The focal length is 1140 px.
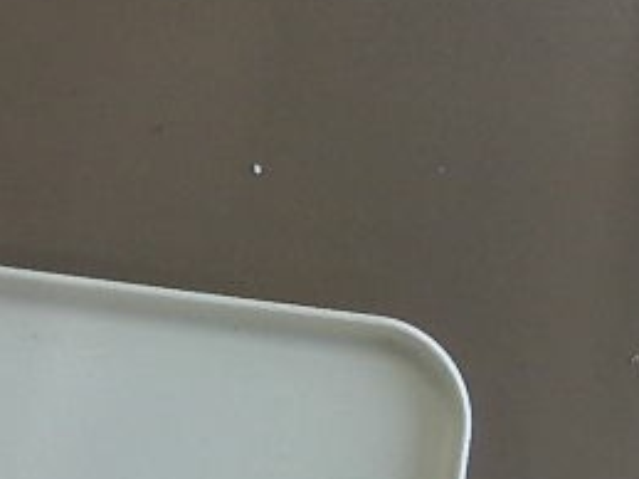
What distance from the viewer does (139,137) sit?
40.7 centimetres

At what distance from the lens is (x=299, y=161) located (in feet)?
1.303

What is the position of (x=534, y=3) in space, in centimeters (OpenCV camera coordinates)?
(7.4, -8.2, 38.9)

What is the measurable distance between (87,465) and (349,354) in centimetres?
9.5

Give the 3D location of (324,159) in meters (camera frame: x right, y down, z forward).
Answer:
(0.002, -0.028, 0.396)

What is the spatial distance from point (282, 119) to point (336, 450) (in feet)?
0.376

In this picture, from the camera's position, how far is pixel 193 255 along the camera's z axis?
0.400 metres

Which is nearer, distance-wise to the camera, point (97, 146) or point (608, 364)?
point (608, 364)

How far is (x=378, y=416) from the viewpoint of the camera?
381 millimetres

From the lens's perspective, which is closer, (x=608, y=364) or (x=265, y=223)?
(x=608, y=364)

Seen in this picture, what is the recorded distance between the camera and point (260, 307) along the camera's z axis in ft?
1.265

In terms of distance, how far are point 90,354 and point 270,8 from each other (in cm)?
13.4

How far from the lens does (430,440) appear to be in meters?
0.377

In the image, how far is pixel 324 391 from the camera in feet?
1.265

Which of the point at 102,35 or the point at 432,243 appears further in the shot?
the point at 102,35

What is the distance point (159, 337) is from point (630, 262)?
0.529 feet

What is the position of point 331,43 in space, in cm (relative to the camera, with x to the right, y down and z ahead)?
(0.4, -6.8, 40.0)

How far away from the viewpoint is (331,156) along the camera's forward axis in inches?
15.57

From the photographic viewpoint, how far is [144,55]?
1.346 feet

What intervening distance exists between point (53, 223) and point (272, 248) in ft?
0.252

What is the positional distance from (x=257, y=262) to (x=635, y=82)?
0.143 m
